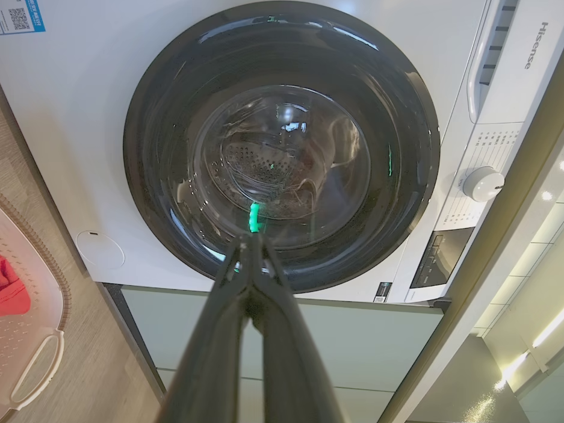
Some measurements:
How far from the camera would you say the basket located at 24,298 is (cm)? 41.4 cm or so.
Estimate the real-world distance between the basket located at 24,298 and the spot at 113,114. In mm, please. ~316 mm
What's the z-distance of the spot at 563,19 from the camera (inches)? It's roughly 13.5 in from the lens.
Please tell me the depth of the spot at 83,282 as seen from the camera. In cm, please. It's 69.2 cm away.
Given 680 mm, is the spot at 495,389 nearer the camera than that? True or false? False.
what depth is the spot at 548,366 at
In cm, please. Looks like 121.2 cm.
